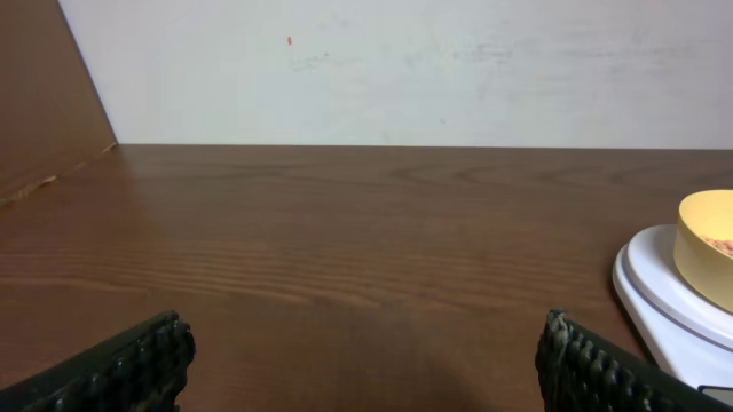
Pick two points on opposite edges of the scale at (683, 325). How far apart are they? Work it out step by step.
Actual size ≈ 5.2 cm
Opposite edges: (646, 343), (711, 302)
Size in pixels = sqrt((711 - 646)^2 + (343 - 302)^2) = 77 px
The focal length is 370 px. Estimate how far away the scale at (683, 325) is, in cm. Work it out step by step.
Distance = focal length * actual size / size in pixels = 370 * 5.2 / 77 = 25.0 cm
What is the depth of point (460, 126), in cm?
58.1
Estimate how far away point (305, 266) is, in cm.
35.9
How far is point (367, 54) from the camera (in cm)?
54.2
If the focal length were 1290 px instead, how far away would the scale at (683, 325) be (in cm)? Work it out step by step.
Distance = focal length * actual size / size in pixels = 1290 * 5.2 / 77 = 87.1 cm
